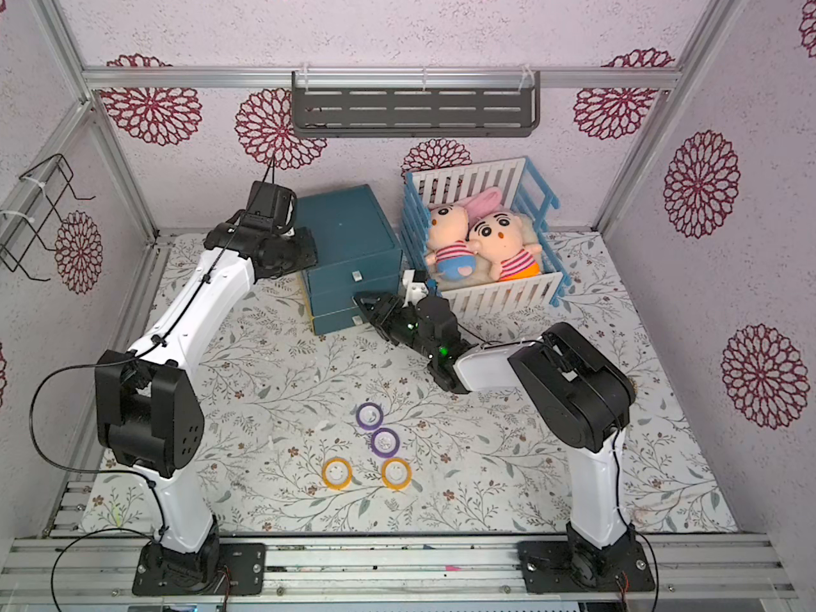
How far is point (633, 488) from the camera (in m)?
0.840
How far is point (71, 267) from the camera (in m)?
0.949
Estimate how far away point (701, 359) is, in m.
0.940
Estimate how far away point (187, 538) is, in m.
0.615
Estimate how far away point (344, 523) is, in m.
0.801
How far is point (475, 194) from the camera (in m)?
1.136
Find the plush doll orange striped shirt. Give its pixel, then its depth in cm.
(498, 237), 102.2 cm
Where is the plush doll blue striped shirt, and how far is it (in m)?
(457, 262), 1.031 m
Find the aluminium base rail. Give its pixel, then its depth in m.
(459, 568), 0.770 m
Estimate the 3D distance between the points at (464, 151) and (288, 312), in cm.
55.7
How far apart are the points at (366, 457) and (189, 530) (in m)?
0.355
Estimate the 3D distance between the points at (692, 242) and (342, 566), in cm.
90.5
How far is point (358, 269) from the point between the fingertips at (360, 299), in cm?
7.2
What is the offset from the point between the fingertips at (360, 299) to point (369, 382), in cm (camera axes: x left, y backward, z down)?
-2.0, -1.4, 16.9
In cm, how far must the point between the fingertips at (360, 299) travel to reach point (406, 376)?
18.4
